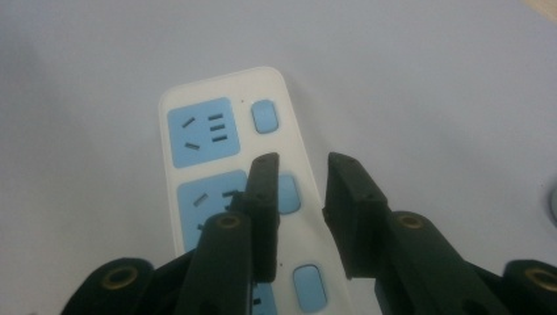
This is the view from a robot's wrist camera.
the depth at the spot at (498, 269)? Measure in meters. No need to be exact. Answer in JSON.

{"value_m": 0.15}

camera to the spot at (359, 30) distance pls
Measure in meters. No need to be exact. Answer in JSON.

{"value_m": 0.20}

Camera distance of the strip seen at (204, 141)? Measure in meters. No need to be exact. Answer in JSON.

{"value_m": 0.15}

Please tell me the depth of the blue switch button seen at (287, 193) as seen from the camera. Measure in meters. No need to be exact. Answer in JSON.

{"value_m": 0.13}

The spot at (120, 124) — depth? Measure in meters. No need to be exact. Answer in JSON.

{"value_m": 0.18}

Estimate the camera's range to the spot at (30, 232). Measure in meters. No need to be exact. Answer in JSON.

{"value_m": 0.16}

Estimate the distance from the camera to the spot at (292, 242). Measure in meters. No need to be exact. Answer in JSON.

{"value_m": 0.13}

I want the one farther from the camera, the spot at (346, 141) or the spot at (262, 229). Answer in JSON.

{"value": "spot at (346, 141)"}

